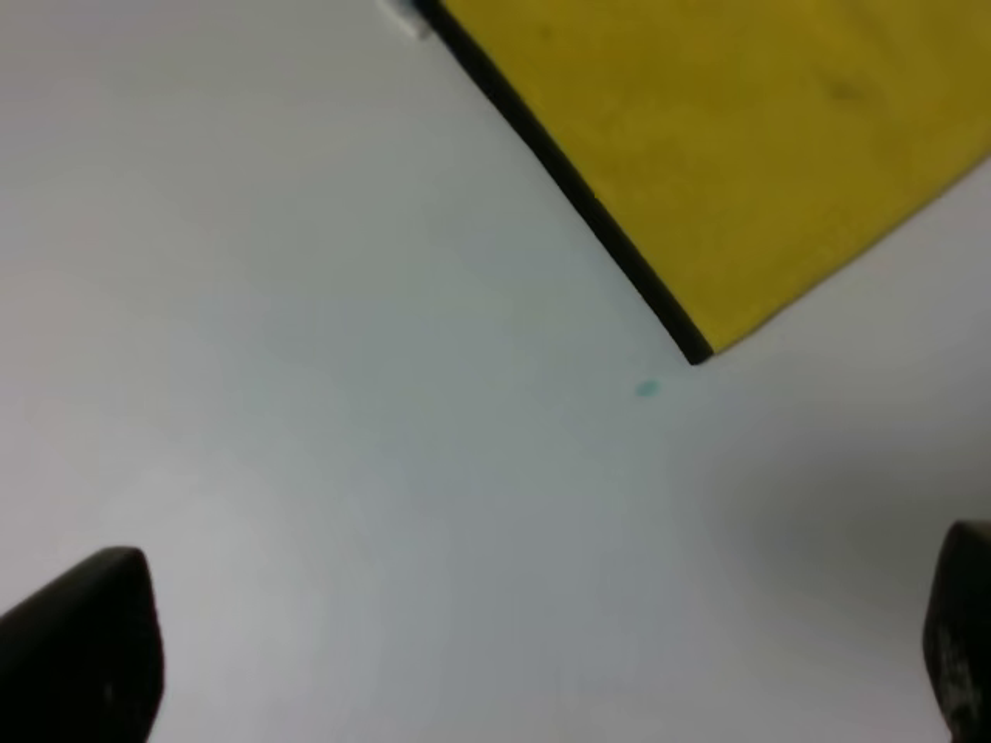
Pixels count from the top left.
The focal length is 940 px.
Distance from the fingertips to the yellow towel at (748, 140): thirty centimetres.
